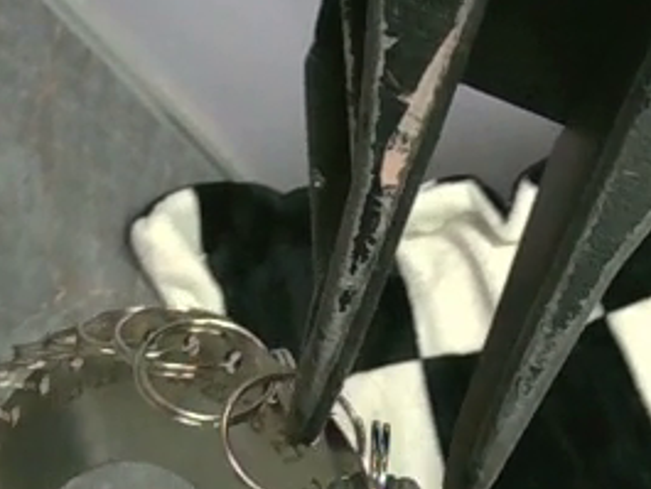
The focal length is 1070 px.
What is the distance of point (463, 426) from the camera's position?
16.2 centimetres

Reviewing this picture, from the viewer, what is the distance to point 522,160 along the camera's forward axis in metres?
0.794

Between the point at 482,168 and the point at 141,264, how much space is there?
28.5 cm

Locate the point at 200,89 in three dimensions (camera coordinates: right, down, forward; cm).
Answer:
(-8.9, -11.0, 79.9)

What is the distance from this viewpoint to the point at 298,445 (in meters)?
0.154

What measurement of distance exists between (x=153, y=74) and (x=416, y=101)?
64.6 centimetres

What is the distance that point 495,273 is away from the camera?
2.184 feet

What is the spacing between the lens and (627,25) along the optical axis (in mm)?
167

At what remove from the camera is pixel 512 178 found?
806 millimetres

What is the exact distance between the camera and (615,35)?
0.567 ft

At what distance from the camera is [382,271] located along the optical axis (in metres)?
0.150

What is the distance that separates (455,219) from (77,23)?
26.4 centimetres

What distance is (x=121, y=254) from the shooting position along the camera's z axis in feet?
2.115

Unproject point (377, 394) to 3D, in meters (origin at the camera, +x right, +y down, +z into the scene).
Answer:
(0.033, 0.093, 0.649)

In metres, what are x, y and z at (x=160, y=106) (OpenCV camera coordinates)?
(-0.110, -0.091, 0.748)

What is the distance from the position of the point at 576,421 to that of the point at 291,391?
50.0cm

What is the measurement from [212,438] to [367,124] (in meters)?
0.058
